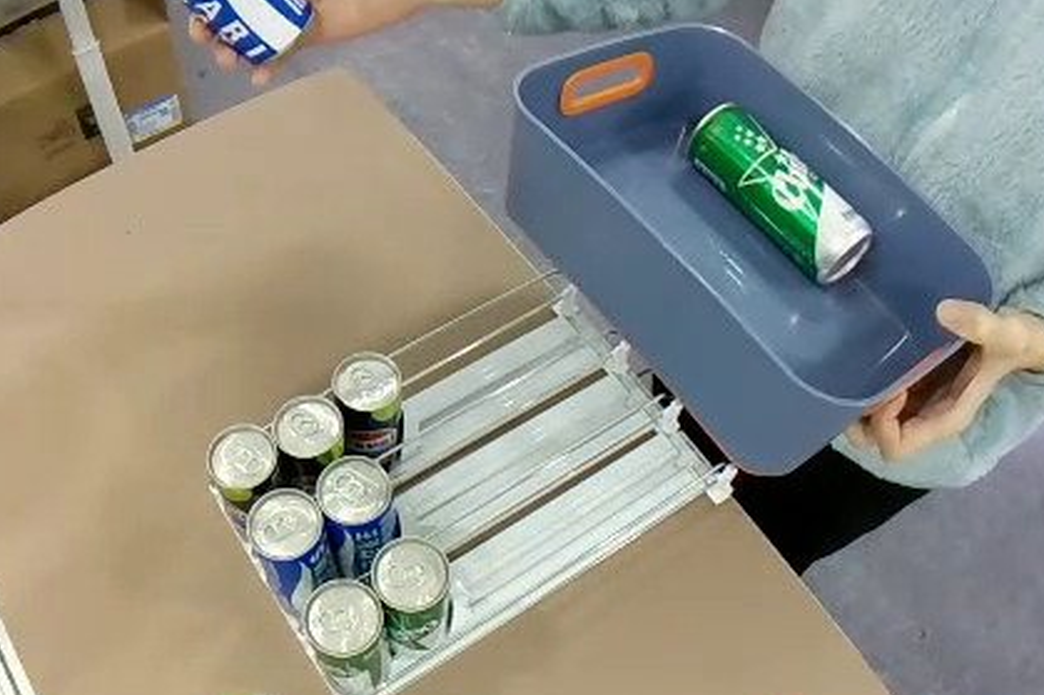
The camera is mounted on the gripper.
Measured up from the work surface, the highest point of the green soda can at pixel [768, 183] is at 30.9 centimeters.
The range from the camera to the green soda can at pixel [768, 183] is 54.1 centimeters.
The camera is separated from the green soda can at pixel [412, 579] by 58.0 centimeters.
